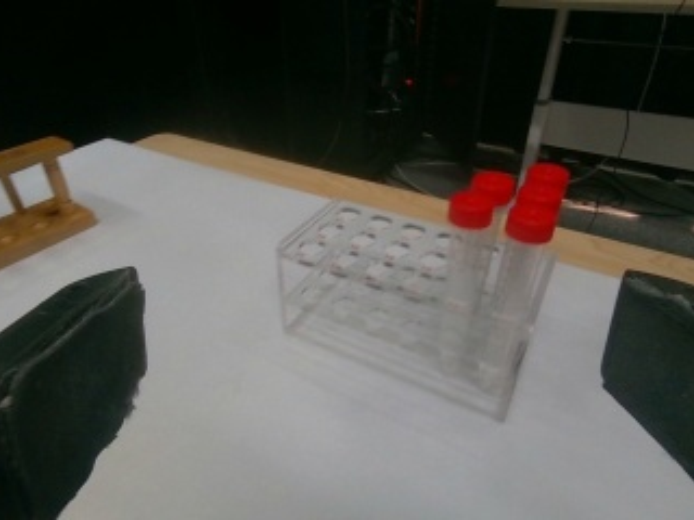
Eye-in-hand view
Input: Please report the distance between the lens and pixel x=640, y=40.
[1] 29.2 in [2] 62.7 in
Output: 2
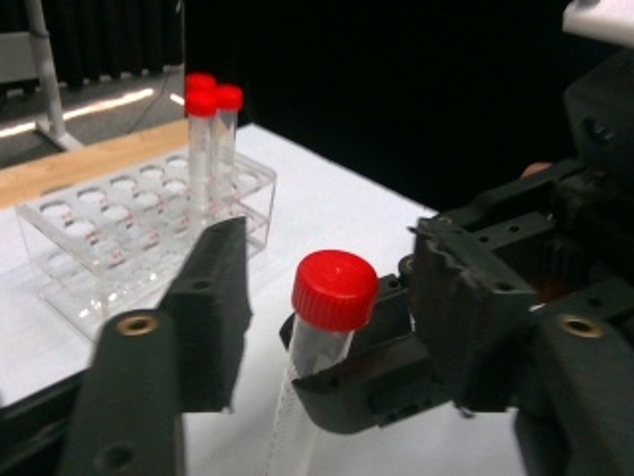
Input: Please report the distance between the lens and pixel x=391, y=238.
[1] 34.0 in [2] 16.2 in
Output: 2
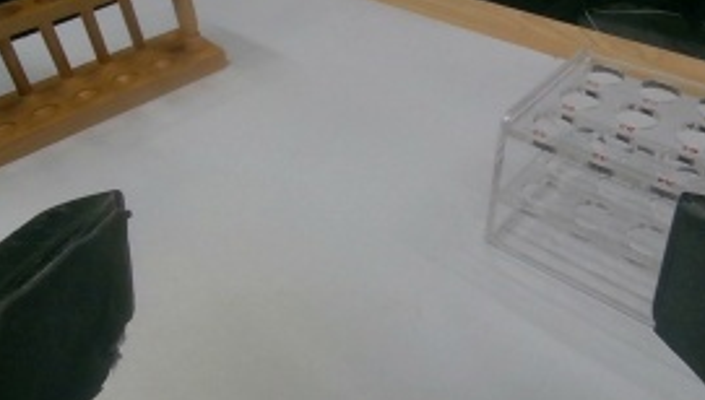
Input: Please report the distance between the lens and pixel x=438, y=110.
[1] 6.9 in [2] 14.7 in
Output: 2
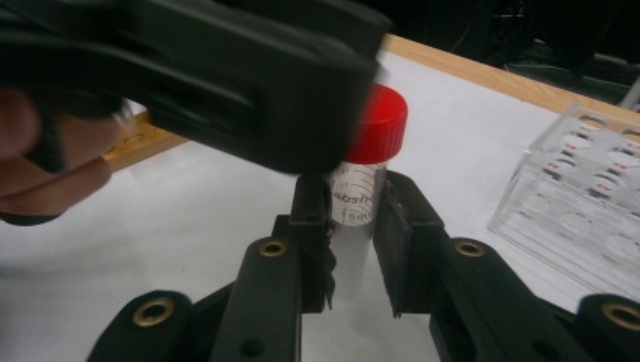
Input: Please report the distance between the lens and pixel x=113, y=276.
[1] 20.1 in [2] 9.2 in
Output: 2
